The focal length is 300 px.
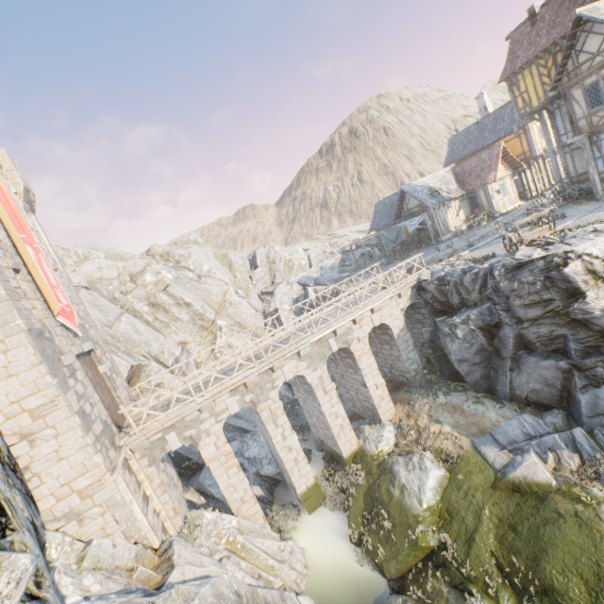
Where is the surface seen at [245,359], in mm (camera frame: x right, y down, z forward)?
(-3161, 3214, 17000)

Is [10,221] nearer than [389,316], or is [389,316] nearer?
[10,221]

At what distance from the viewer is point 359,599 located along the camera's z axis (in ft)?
37.0

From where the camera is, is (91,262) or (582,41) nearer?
(582,41)

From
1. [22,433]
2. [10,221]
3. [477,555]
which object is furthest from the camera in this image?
[10,221]

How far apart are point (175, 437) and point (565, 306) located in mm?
17193

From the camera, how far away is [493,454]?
13070 millimetres

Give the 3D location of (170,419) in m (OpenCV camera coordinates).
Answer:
(-5.58, 4.98, 12.80)

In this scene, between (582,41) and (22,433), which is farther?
(582,41)

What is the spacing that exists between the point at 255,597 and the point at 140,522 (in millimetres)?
4517

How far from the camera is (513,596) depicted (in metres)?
9.12

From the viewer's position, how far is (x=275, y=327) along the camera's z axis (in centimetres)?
3228

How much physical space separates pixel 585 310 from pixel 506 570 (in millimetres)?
9653

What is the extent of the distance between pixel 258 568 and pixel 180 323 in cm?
2060

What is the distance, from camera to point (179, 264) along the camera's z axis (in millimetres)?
33719

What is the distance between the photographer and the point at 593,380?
40.5 feet

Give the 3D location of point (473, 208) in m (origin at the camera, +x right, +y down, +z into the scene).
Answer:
(17.41, -9.54, 30.69)

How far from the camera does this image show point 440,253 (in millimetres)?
23578

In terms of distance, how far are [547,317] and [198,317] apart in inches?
1021

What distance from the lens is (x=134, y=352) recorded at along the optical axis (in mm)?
21719

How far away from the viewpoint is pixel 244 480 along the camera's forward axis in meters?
14.2

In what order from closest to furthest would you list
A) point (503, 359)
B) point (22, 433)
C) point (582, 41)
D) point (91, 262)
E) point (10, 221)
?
point (22, 433) → point (10, 221) → point (503, 359) → point (582, 41) → point (91, 262)

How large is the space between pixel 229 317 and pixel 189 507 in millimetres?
18270
